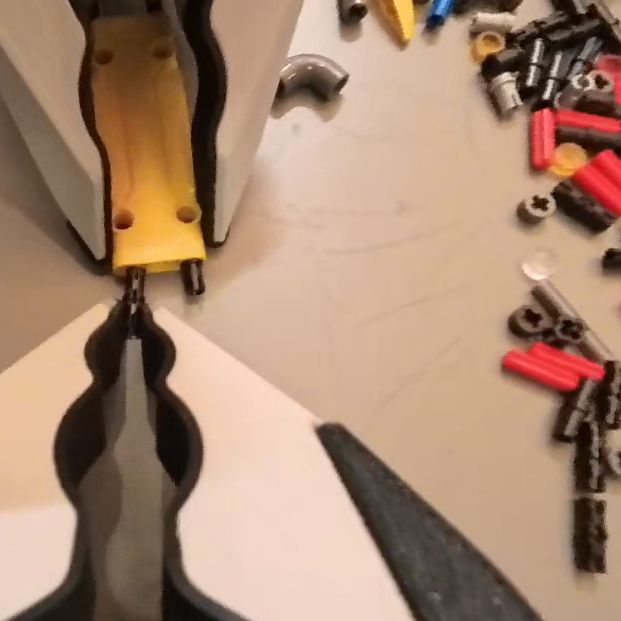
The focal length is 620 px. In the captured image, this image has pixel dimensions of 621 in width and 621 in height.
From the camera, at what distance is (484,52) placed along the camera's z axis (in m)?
0.197

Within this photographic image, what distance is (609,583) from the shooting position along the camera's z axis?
15.5cm

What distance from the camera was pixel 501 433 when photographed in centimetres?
16.2

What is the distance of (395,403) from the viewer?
158mm

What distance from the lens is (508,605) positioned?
75 millimetres

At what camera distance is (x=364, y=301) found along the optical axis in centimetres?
16.6

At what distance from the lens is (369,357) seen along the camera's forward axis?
0.528ft

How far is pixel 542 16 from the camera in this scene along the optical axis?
20.9cm
